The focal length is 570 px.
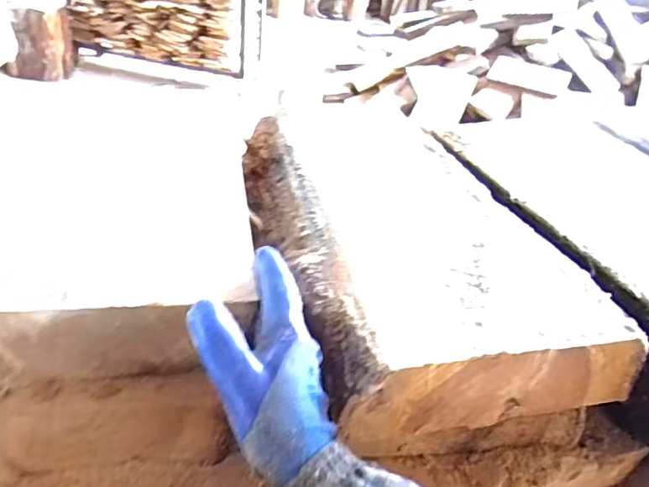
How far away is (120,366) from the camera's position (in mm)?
444

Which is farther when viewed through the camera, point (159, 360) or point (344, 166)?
point (344, 166)

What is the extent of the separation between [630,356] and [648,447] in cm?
15.6

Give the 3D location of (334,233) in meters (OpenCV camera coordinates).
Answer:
(0.009, -0.010, 0.530)

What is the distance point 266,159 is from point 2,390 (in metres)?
0.395

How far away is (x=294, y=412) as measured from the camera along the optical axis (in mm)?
358

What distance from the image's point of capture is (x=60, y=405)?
42.7 cm

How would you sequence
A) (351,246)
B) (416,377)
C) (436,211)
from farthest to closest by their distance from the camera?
(436,211) > (351,246) > (416,377)

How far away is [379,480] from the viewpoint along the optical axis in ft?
1.150

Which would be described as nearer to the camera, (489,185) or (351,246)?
(351,246)

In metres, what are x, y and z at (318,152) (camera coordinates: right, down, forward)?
(-0.007, -0.105, 0.660)

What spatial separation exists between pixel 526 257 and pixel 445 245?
0.073 m

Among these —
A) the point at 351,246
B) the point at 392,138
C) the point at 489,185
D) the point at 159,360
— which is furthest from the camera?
the point at 392,138

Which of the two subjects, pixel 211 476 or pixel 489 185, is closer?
pixel 211 476

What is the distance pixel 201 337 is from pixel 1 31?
255.9cm

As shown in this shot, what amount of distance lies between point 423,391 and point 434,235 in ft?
0.599

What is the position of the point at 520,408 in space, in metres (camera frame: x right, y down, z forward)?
(0.154, 0.130, 0.451)

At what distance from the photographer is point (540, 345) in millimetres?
426

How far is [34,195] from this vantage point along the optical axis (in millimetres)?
542

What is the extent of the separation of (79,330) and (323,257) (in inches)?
7.98

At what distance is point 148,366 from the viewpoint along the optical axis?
1.482ft

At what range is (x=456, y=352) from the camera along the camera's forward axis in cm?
41.0

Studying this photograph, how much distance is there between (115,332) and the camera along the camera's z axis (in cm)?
42.3
